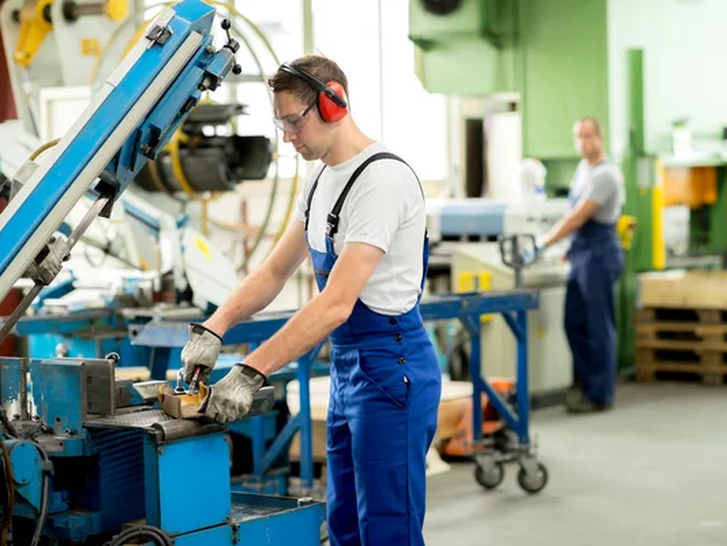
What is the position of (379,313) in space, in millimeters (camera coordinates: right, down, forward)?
(38, 94, 2914)

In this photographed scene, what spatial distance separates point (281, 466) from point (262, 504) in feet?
7.20

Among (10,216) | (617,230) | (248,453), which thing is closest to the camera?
(10,216)

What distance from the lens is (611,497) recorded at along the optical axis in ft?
18.1

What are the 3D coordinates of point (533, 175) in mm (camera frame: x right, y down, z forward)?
(1160, -664, 8492)

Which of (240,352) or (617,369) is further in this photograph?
(617,369)

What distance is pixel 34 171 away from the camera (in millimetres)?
2690

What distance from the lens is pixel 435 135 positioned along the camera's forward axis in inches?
406

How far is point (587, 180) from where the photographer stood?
25.1ft

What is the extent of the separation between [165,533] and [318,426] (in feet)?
9.79

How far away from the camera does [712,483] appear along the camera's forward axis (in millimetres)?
5754

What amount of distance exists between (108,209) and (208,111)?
298 cm

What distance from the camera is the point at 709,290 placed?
28.0ft

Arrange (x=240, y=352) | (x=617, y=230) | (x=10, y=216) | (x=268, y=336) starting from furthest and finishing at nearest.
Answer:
(x=617, y=230)
(x=240, y=352)
(x=268, y=336)
(x=10, y=216)

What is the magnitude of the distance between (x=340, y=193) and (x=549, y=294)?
16.8 feet

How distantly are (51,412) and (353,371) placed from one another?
2.27ft

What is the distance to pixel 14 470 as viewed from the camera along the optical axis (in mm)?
2558

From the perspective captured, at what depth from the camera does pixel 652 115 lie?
8.82m

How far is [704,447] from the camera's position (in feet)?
21.6

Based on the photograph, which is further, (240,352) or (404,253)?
(240,352)

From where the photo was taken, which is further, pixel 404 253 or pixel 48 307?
pixel 48 307

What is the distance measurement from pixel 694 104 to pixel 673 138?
49 centimetres

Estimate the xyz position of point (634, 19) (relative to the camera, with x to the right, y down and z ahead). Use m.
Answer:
(1.89, -1.76, 8.69)
